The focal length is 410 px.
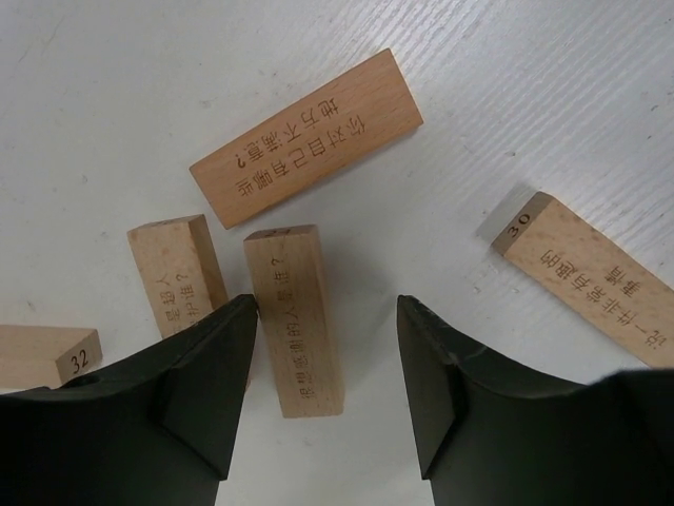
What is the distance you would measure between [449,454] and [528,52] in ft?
0.393

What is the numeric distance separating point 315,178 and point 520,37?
7.8 centimetres

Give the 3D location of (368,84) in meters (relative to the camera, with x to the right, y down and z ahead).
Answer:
(0.008, -0.052, 0.123)

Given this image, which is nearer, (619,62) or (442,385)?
(442,385)

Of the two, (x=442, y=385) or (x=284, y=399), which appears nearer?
(x=442, y=385)

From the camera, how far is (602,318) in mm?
138

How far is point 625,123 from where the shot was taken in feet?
0.432

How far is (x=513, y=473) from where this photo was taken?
2.21 inches

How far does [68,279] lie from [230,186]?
8.8 cm

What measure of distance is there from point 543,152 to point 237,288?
121 mm

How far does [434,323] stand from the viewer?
0.111m

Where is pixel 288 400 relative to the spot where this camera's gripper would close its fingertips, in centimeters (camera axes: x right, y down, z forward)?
(-1.4, 3.8, 0.9)

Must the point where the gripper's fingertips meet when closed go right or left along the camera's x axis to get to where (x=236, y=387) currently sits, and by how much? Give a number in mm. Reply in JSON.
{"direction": "left", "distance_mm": 25}

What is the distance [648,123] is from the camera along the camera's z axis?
131 mm

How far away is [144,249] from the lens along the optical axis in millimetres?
146

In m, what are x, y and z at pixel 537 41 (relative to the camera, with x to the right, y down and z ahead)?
(0.062, -0.068, 0.127)

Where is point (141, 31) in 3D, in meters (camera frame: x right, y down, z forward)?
(-0.066, -0.076, 0.136)

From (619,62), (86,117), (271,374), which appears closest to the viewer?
(619,62)

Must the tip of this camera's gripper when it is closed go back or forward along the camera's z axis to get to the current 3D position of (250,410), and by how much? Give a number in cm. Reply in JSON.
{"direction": "forward", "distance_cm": 3.1}

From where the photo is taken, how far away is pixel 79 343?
16.6cm

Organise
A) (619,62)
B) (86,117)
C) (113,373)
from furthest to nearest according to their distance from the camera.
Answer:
1. (86,117)
2. (619,62)
3. (113,373)

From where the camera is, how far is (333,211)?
0.150 meters

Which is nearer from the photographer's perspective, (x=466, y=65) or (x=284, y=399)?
(x=466, y=65)

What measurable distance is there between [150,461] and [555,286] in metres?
0.126

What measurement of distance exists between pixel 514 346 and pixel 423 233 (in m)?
0.058

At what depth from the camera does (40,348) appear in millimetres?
161

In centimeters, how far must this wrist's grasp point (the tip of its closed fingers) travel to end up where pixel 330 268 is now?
1.5
